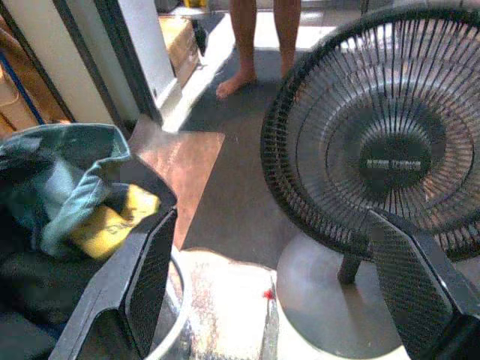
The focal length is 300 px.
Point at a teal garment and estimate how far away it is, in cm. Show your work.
Pixel: (57, 168)
Opposite edges: (65, 124), (65, 258)
Apparent size = 258 − 124 = 134 px
Real size ≈ 10.5 cm
Depth = focal length × real size / apparent size = 300 × 10.5 / 134 = 23.5 cm
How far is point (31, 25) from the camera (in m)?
0.893
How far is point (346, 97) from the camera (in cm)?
35.9
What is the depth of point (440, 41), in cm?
30.1
